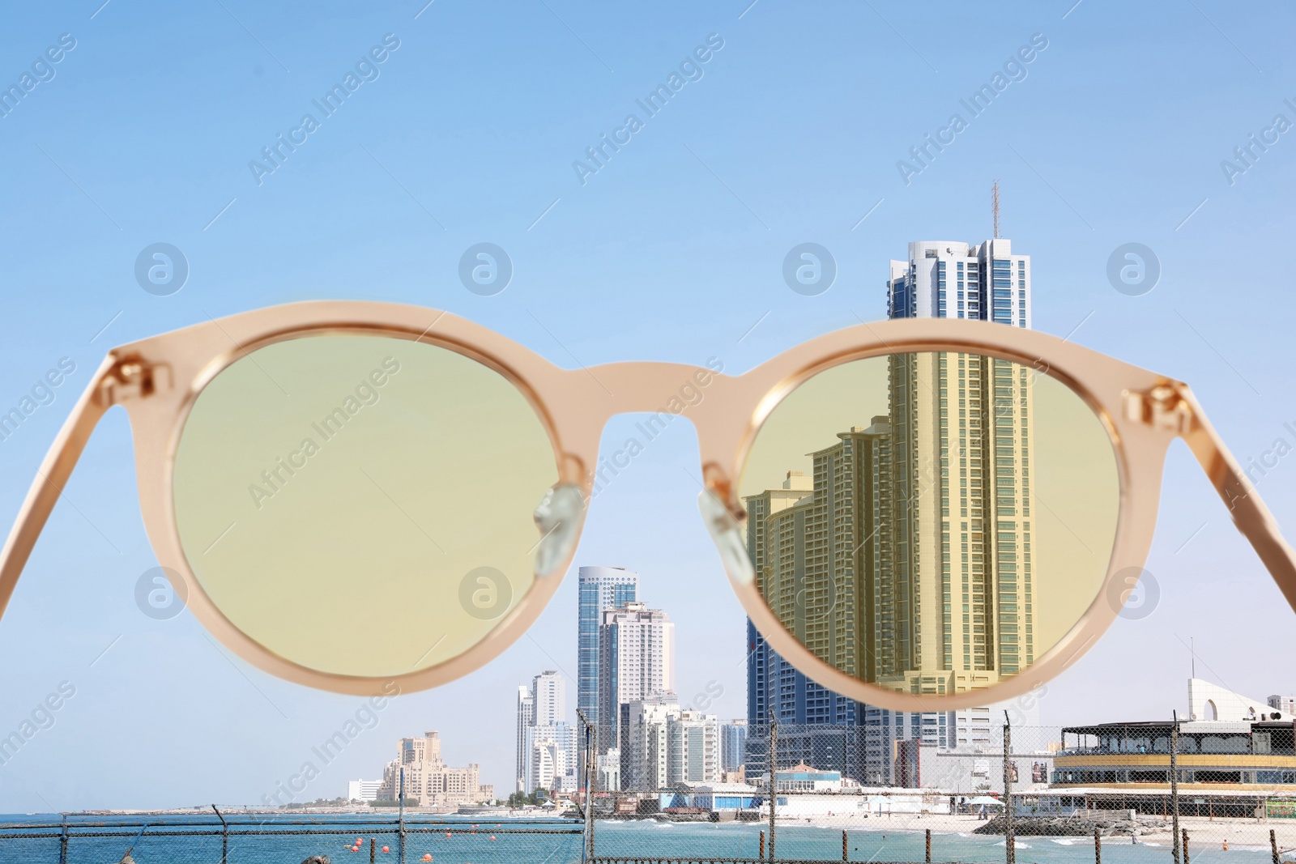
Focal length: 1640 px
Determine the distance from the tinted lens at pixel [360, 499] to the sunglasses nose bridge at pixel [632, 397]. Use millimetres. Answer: 39 mm
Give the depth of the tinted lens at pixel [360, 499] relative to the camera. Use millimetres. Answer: 220 mm
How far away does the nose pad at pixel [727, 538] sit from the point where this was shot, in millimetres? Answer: 221 mm
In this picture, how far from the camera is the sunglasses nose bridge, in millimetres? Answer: 219 mm
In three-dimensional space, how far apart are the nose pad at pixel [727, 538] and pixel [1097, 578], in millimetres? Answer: 49 mm
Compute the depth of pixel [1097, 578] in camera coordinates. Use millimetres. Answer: 218 mm
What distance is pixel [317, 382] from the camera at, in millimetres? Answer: 214 mm
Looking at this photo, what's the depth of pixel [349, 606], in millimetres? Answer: 213 mm
